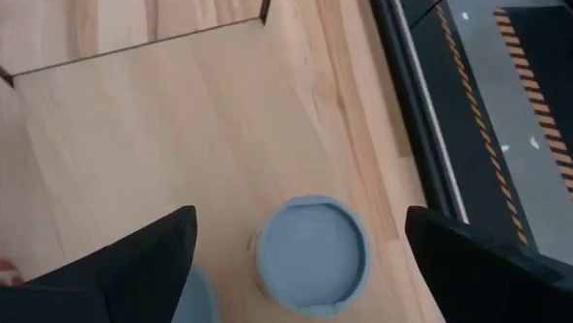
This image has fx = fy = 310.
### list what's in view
gripper fingers, round blue-grey lids, wooden surface, dark conveyor-like strip

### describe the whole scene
Looking down at a light wooden surface with two black gripper fingers coming in from the bottom. A round blue-grey lid sits between the fingers, and a similar one is partly hidden by the left finger. A dark and grey strip with orange-yellow markings runs along the upper right.

### How much distance separates the camera from the point at (397, 231) in inches? A rough figure will do.
About 12 in.

### I'm trying to tell which is farther from the camera, the blue-topped can at (310, 253) or the point at (90, 211).
The point at (90, 211) lies farther out.

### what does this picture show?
A gripper's view of a round blue-grey topped object on a wooden surface, with another partly hidden by the left finger.

